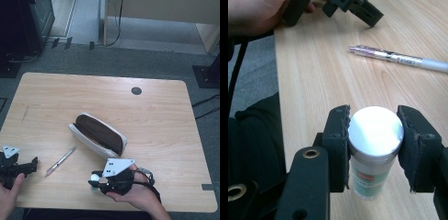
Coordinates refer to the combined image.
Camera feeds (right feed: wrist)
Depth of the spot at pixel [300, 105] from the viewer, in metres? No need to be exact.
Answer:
It's about 0.23 metres away.
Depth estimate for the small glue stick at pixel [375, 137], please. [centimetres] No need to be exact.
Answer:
Its depth is about 8 centimetres.
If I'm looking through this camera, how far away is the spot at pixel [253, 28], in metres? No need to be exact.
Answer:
Roughly 0.30 metres.
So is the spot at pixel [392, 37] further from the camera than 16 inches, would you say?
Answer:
No
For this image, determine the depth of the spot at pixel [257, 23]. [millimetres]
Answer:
It's 286 millimetres away.
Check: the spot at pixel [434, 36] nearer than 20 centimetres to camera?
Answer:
No
